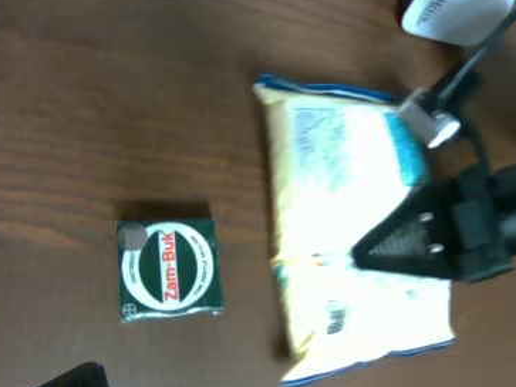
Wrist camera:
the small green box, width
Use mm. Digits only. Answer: 60
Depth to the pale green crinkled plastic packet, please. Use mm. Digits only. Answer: 326
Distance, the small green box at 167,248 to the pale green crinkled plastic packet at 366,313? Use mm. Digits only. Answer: 142
